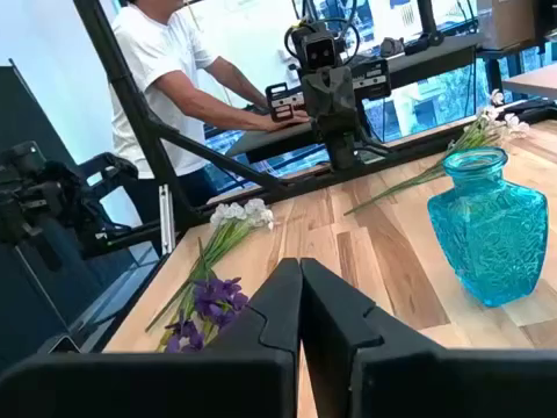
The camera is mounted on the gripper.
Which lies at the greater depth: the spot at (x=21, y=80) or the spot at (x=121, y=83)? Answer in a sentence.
Measured from the camera, the farther of the spot at (x=21, y=80) and the spot at (x=121, y=83) is the spot at (x=21, y=80).
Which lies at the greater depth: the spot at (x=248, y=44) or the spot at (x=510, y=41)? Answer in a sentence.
Measured from the camera, the farther of the spot at (x=248, y=44) and the spot at (x=510, y=41) is the spot at (x=248, y=44).
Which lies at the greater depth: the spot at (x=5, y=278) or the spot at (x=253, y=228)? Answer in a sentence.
Measured from the camera, the farther of the spot at (x=5, y=278) and the spot at (x=253, y=228) is the spot at (x=5, y=278).
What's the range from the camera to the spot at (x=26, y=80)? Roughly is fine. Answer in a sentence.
The image puts the spot at (x=26, y=80) at a depth of 10 feet.
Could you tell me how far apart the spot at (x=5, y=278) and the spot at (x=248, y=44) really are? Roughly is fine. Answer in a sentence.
The distance from the spot at (x=5, y=278) to the spot at (x=248, y=44) is 8 feet.
